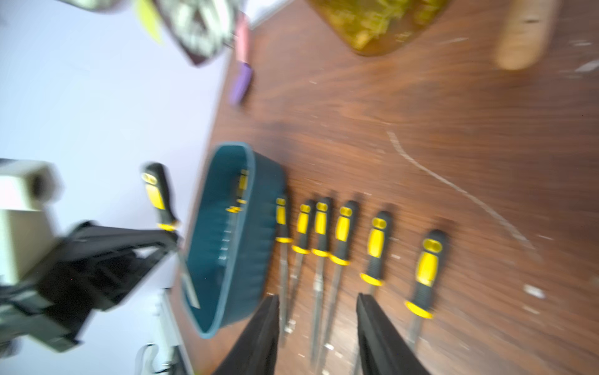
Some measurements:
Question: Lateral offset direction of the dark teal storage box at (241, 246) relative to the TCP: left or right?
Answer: left

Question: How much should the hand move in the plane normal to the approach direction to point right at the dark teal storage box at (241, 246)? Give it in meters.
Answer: left: 0.089 metres / down: 0.093 metres

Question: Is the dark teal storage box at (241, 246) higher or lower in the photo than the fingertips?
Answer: higher

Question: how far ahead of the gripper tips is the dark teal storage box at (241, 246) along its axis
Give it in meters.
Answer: 0.147 metres

